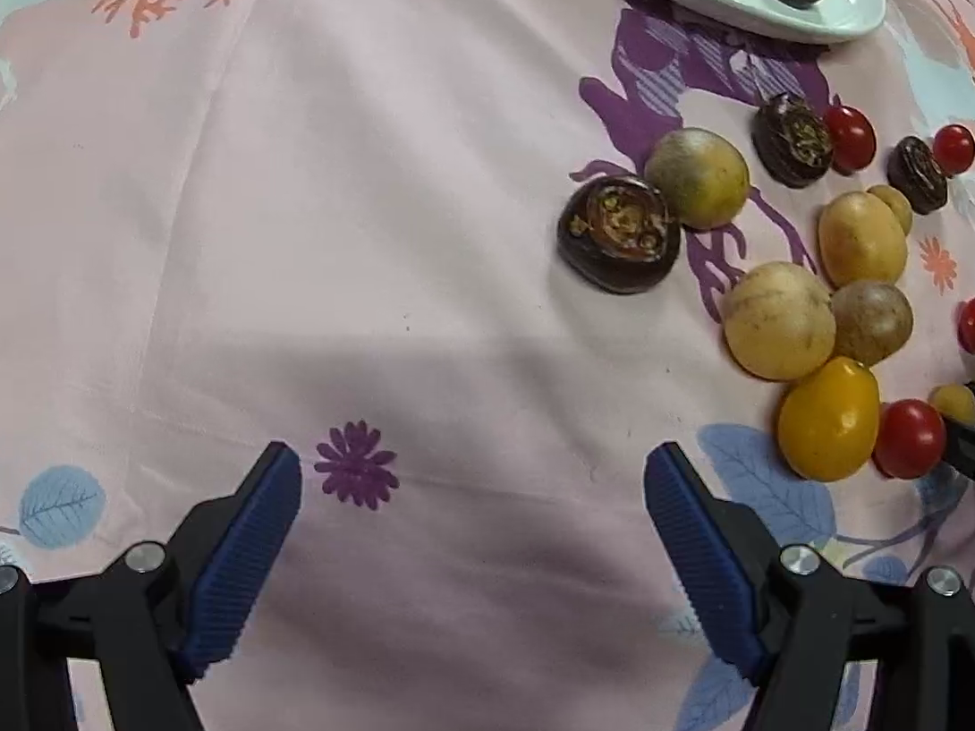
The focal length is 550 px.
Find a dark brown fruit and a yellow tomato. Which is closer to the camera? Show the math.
Dark brown fruit: pixel (616, 233), depth ≈ 17.8 cm
Yellow tomato: pixel (830, 411), depth ≈ 14.8 cm
Comparison: 14.8 < 17.8
Closer to the camera: yellow tomato
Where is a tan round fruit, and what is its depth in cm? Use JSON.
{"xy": [781, 329], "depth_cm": 15.8}
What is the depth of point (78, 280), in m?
0.17
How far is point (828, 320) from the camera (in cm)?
15.7
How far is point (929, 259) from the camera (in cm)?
21.2
